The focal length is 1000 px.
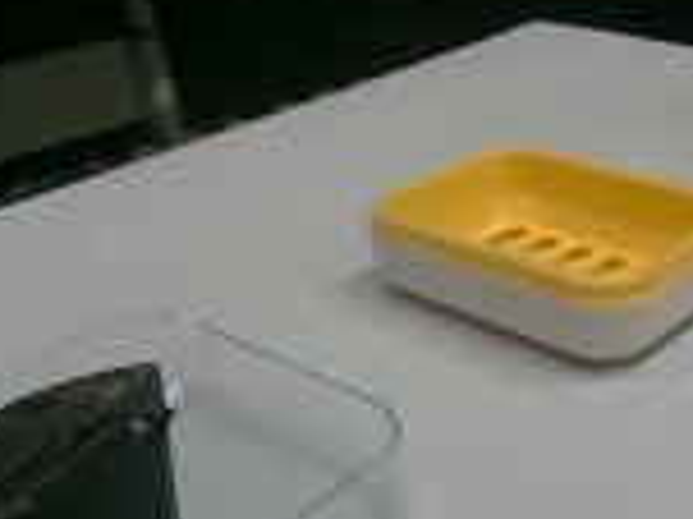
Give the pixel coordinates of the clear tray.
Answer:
[263, 443]

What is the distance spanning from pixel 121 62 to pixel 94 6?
0.485 metres

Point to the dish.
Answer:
(557, 245)

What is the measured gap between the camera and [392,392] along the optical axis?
35.1 centimetres

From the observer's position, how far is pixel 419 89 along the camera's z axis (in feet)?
2.211

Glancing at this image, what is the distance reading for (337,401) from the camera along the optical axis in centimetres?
32.7

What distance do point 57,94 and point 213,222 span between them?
58.64 inches

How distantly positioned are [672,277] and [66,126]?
1.723m

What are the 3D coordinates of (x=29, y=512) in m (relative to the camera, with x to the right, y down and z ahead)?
(-0.021, 0.017, 0.072)

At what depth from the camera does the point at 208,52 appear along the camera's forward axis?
7.888ft

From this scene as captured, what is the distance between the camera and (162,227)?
1.675 ft

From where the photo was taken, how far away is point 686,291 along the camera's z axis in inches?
13.37

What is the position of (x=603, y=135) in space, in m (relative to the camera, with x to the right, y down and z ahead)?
(0.144, -0.070, 0.553)

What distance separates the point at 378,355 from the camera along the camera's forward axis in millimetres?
373

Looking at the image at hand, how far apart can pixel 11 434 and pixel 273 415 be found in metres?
0.270

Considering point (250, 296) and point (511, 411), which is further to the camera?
point (250, 296)

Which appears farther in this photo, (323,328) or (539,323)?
(323,328)

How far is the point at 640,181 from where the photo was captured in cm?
39.6

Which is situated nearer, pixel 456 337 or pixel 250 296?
pixel 456 337
